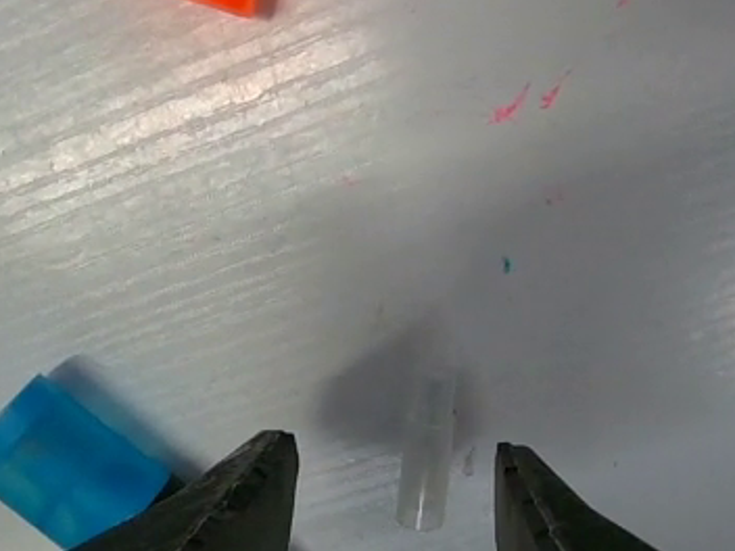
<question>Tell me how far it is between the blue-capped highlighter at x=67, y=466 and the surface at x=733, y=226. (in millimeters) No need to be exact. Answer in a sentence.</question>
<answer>That's roughly 133 millimeters.</answer>
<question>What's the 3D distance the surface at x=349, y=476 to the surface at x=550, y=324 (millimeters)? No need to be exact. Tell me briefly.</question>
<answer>Estimated: 52 millimeters.</answer>
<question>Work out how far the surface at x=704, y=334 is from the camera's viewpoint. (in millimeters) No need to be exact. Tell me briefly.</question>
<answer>Somewhere near 153 millimeters.</answer>
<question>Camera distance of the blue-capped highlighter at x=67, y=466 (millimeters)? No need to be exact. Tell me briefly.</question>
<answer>Looks like 157 millimeters.</answer>
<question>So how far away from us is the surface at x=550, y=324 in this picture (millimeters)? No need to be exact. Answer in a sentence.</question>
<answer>The surface at x=550, y=324 sits about 156 millimeters away.</answer>
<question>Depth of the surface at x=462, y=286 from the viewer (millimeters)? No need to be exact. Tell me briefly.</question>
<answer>Close to 156 millimeters.</answer>
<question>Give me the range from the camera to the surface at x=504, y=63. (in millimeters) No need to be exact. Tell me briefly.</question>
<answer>About 146 millimeters from the camera.</answer>
